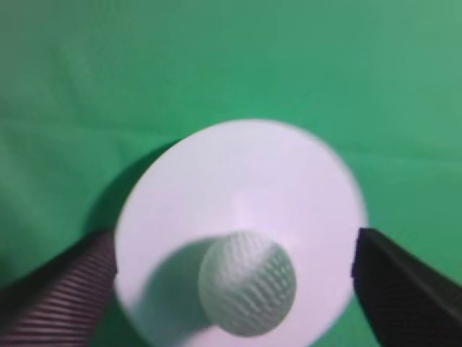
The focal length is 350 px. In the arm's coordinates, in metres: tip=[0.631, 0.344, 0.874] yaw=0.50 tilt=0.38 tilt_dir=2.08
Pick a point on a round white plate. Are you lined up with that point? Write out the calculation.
Round white plate: pixel (246, 173)
Where the gripper would land: (236, 226)
Offset right in the picture ≈ 0.005 m
Offset up in the picture ≈ 0.027 m
Picture right, in the arm's axes = (cos(yaw), sin(yaw)) = (cos(0.50), sin(0.50)) = (0.878, 0.479)
Picture up, in the arm's axes = (-sin(yaw), cos(yaw)) = (-0.479, 0.878)
Move = offset right × picture right + offset up × picture up = 0.005 × (0.878, 0.479) + 0.027 × (-0.479, 0.878) = (-0.009, 0.026) m
Target = tip + move = (0.631, 0.344) + (-0.009, 0.026) = (0.622, 0.370) m
Distance to move = √((-0.009)² + 0.026²) = 0.028 m
Lined up (within 0.02 m)? 0.028 ≥ 0.02, so no
